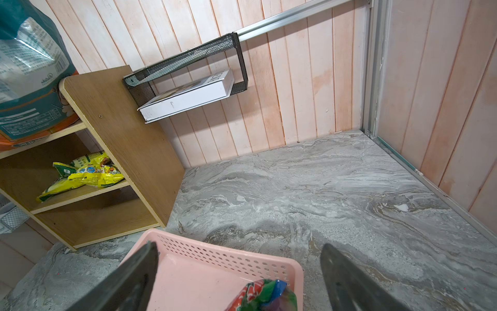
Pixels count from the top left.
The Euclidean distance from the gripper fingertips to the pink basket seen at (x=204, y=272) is 32.9 cm.
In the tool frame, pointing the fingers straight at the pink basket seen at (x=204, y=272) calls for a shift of 7.2 cm to the left and 28.0 cm down.
